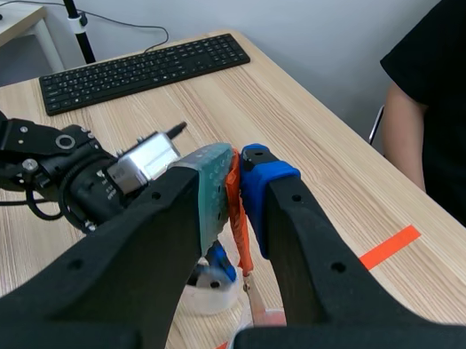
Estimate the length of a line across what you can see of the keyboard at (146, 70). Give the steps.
Actual span ≈ 41.8 cm
Opposite edges: (42, 97), (240, 47)
Apparent span = sqrt((240 - 42)^2 + (97 - 47)^2) = 204 px
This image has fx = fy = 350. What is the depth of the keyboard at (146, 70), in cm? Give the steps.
Distance = focal length * actual span / apparent span = 350 * 41.8 / 204 = 71.7 cm
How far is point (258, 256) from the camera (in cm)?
46.0
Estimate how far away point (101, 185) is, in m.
0.315
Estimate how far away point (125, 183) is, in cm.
28.4
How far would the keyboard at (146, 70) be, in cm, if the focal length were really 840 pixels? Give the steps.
Distance = focal length * actual span / apparent span = 840 * 41.8 / 204 = 172.1 cm
